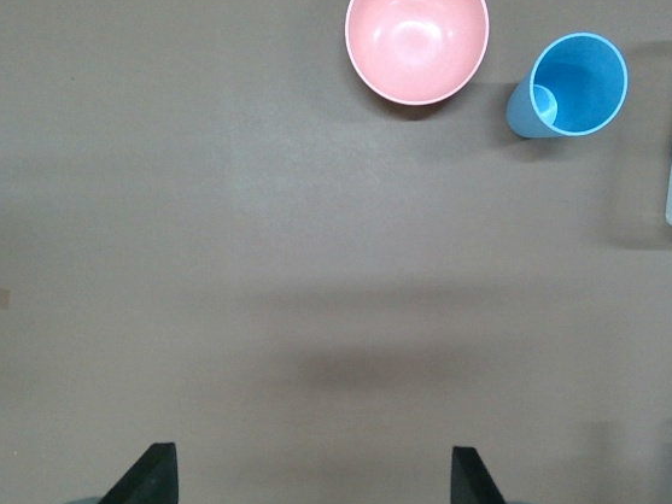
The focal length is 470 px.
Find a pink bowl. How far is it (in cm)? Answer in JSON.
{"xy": [416, 46], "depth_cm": 47.6}
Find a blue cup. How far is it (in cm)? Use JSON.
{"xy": [570, 85], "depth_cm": 46.0}
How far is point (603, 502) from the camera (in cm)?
57.0
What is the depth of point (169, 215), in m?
0.517
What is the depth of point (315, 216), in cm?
51.7
